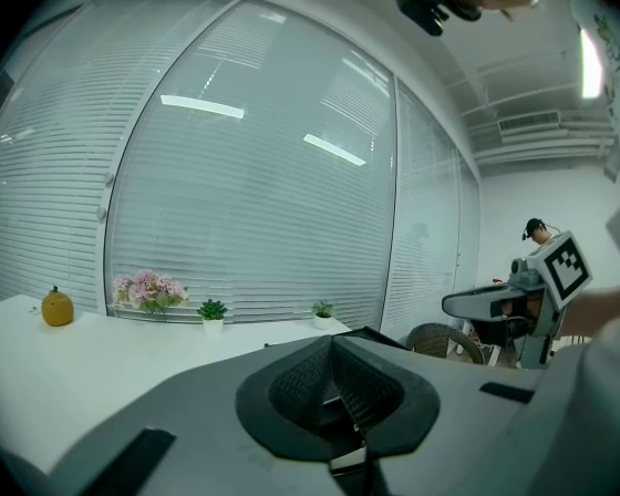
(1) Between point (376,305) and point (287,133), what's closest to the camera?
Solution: point (287,133)
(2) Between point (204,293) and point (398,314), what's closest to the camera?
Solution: point (204,293)
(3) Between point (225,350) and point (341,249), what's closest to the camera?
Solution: point (225,350)
